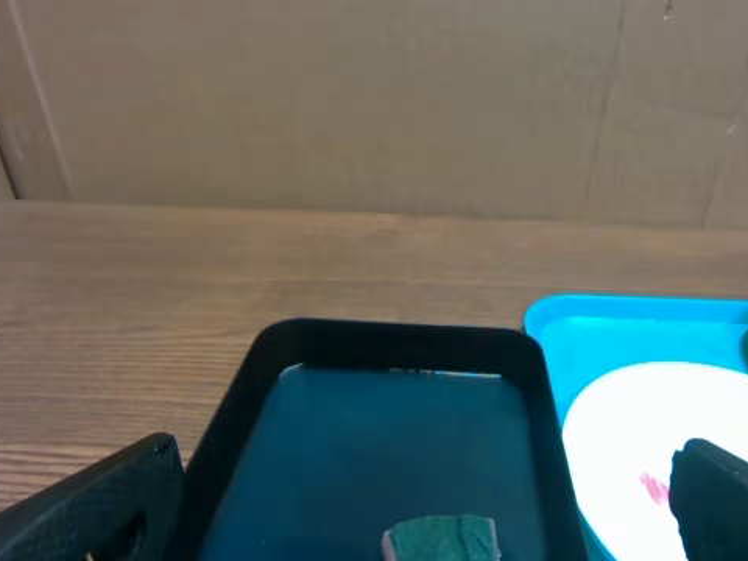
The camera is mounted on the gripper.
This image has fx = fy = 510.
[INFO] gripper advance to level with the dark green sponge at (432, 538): 8.2 centimetres
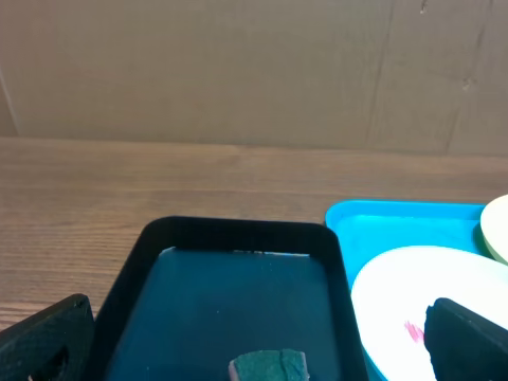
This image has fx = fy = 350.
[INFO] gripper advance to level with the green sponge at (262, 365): 8.2 centimetres
